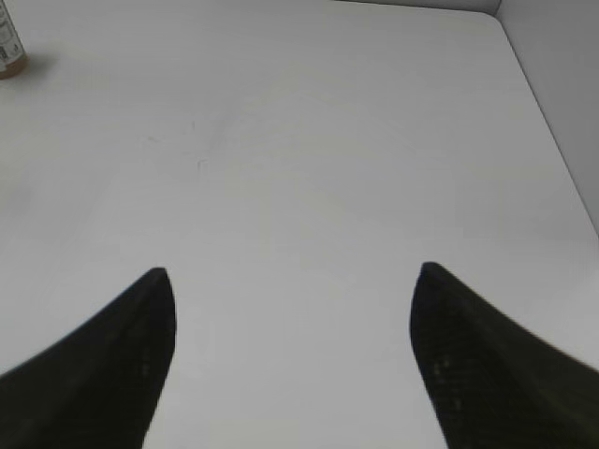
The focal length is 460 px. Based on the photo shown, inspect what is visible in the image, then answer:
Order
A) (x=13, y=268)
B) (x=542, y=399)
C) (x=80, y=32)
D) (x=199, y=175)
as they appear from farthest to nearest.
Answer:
1. (x=80, y=32)
2. (x=199, y=175)
3. (x=13, y=268)
4. (x=542, y=399)

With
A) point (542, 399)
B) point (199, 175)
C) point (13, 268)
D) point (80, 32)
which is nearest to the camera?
point (542, 399)

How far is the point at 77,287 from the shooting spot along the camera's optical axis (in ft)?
1.115

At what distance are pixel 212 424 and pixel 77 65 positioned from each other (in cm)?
39.7

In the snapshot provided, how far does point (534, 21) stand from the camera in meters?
0.530

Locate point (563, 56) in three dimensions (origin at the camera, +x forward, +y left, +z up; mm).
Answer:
(471, -267, 153)

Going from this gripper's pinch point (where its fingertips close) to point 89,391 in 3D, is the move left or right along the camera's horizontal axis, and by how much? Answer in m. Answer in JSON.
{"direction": "left", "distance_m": 0.032}

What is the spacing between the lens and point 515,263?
1.242ft

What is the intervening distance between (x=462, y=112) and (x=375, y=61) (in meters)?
0.119

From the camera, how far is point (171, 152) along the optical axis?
1.400 feet

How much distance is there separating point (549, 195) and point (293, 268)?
25.1 centimetres

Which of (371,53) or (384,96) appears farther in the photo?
(371,53)

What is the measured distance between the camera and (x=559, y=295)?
14.32 inches

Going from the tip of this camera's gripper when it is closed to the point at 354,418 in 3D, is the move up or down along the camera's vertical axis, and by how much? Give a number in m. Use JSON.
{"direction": "down", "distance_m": 0.111}

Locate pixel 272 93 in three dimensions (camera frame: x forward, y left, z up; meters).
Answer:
(0.489, 0.031, 0.122)

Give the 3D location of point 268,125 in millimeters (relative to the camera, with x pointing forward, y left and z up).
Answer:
(457, 33, 81)

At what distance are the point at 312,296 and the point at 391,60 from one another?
12.68 inches

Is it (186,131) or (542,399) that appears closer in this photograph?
(542,399)

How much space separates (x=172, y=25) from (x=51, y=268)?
333mm

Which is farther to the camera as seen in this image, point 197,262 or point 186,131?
point 186,131

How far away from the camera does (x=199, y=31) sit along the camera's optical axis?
0.547 m

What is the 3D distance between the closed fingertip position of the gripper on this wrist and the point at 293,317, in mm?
222

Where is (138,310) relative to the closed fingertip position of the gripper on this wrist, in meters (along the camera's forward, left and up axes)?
(-0.026, 0.032, 0.004)

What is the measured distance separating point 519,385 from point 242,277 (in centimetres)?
29.4

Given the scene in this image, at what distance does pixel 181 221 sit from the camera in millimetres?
381

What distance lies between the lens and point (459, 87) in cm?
51.7

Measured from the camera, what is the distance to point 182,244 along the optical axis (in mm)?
368
